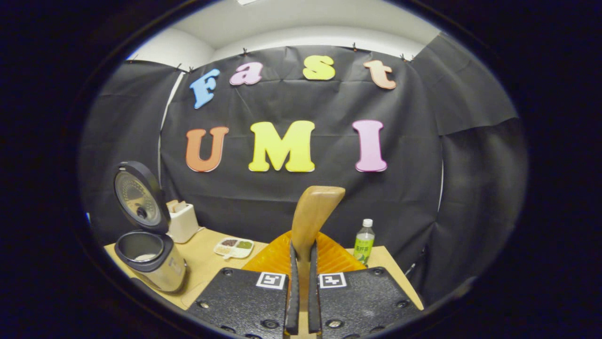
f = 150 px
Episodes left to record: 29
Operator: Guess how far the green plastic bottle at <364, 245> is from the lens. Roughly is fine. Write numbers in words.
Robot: four hundred twenty-two millimetres
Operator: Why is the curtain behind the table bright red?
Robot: It is not red; it is black.
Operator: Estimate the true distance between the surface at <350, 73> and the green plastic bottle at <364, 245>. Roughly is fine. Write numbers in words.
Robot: one thousand eighty-four millimetres
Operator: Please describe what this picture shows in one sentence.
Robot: A fisheye view shows a gripper holding a wooden handle-like object above a table with an open-lidded appliance and a bottle, in front of a black backdrop bearing colourful letters.
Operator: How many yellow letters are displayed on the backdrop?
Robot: Two.
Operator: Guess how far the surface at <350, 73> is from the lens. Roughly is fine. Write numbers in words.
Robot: seven hundred sixty-six millimetres
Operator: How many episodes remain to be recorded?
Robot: 29 episodes.
